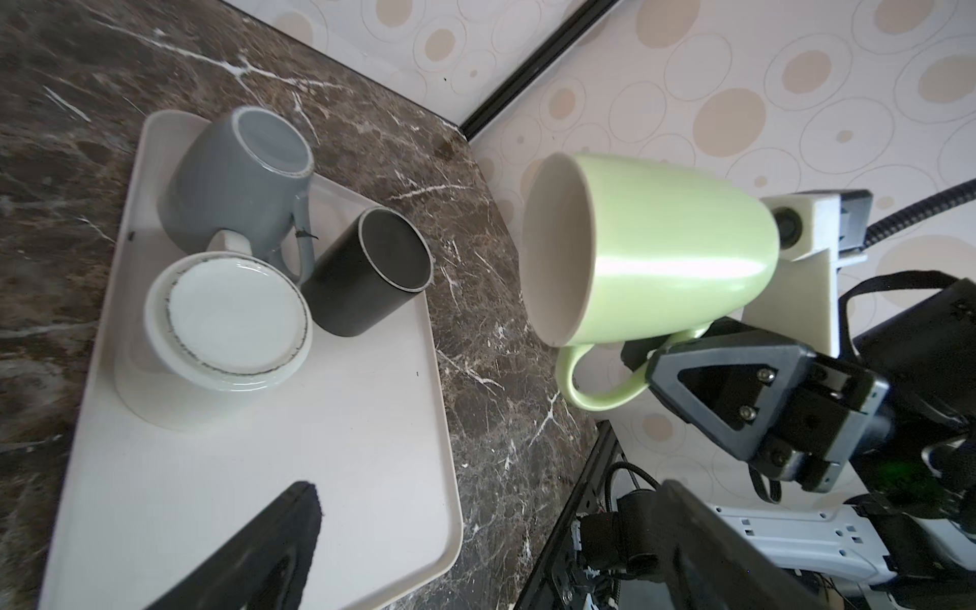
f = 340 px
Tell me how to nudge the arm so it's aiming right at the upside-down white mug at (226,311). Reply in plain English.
Go 14.0 cm to the left and 0.0 cm up.

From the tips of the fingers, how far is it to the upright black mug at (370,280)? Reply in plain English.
Distance is 21.3 cm.

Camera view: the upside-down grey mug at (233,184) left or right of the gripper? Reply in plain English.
Confirmed: left.

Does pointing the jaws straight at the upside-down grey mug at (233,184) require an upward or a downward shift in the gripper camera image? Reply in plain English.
Up, toward the upside-down grey mug at (233,184).

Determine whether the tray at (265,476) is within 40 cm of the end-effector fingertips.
yes

